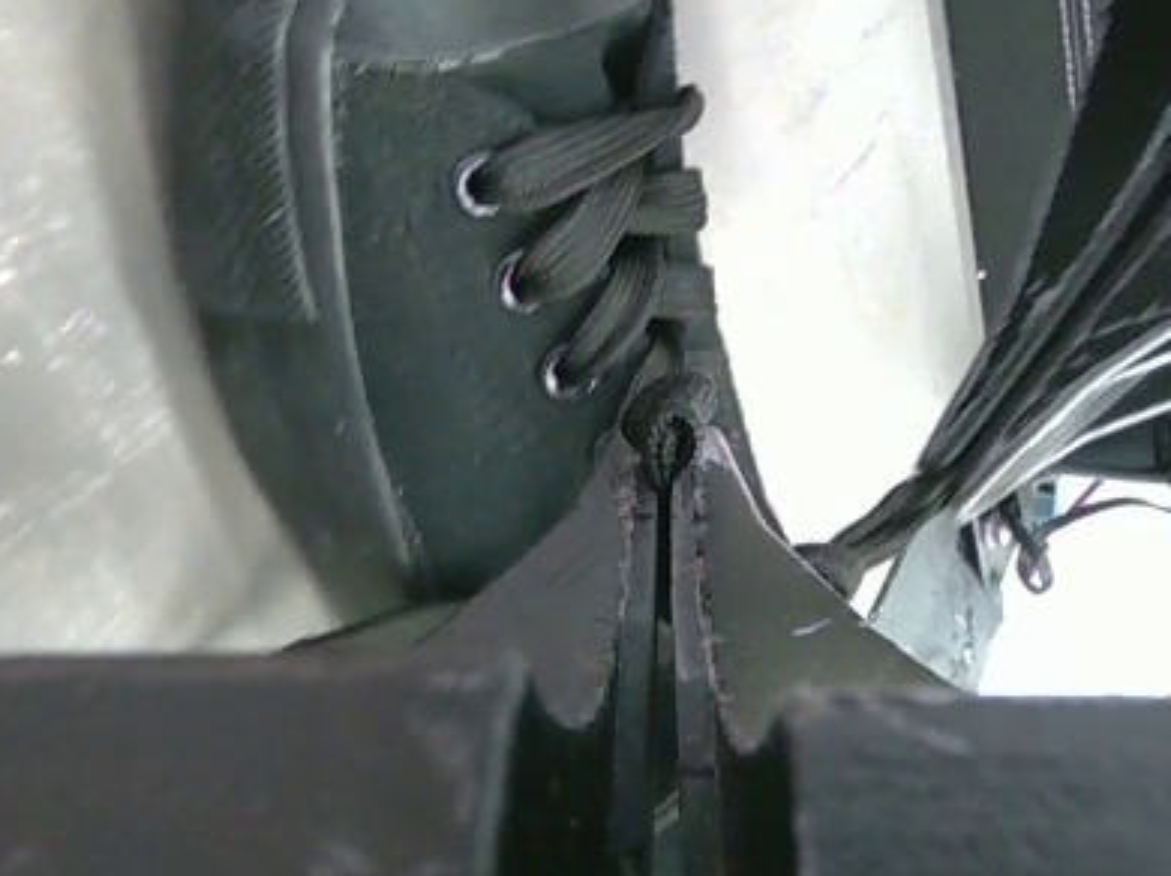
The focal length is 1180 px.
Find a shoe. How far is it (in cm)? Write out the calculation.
Location: (439, 199)
Edges: (175, 205), (674, 59)
Apparent span = sqrt((674 - 175)^2 + (205 - 59)^2) = 520 px
True span: about 7.9 cm
Depth = focal length * true span / apparent span = 1180 * 7.9 / 520 = 17.9 cm
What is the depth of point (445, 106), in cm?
16.0
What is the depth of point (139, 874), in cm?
3.1
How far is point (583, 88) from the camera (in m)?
0.178
